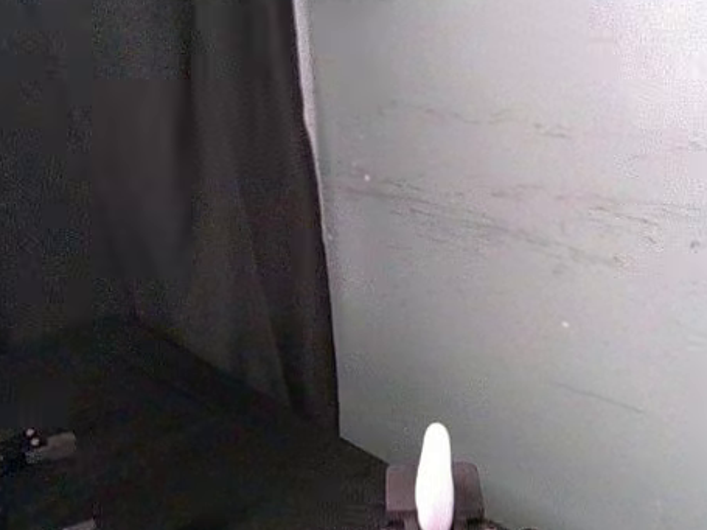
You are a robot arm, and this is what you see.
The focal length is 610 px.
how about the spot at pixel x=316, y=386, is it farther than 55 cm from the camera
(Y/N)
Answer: Y
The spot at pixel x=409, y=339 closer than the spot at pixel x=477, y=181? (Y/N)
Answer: N
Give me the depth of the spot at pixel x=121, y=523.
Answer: About 56.9 cm
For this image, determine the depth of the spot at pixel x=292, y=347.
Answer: About 106.2 cm
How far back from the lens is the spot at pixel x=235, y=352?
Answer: About 105.1 cm
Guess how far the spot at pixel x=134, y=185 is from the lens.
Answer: About 89.4 cm
